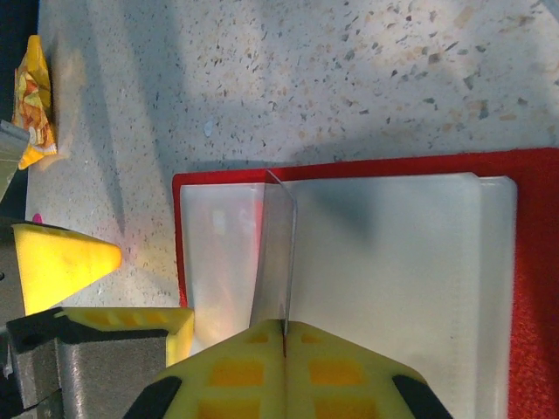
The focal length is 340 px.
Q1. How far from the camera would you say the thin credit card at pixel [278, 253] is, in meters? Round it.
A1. Looks like 0.13 meters.

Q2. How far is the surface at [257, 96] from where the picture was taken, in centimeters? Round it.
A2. Roughly 15 centimeters from the viewpoint.

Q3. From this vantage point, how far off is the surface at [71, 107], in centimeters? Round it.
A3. Somewhere near 35 centimeters.

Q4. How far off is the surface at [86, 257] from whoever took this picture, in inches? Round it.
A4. Its depth is about 9 inches.

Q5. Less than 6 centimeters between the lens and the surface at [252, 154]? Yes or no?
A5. no

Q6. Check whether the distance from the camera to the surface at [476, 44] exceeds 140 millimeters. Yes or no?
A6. no

